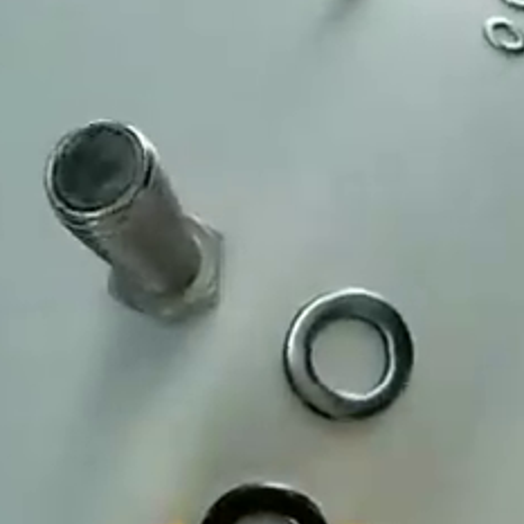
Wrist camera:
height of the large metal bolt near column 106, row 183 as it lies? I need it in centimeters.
approximately 6.6 centimeters
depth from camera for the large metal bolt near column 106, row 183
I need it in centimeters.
approximately 6.8 centimeters
